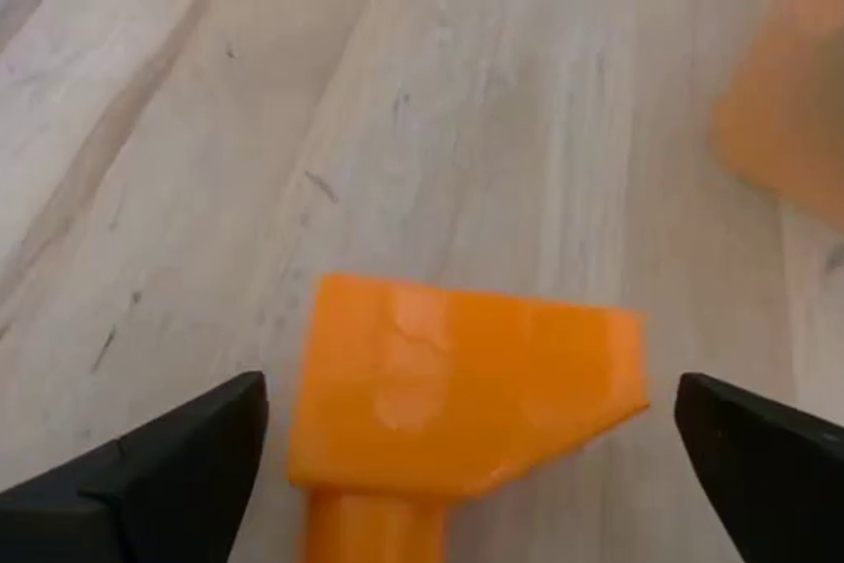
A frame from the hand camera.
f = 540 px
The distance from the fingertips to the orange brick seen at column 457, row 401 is 2.1 cm.
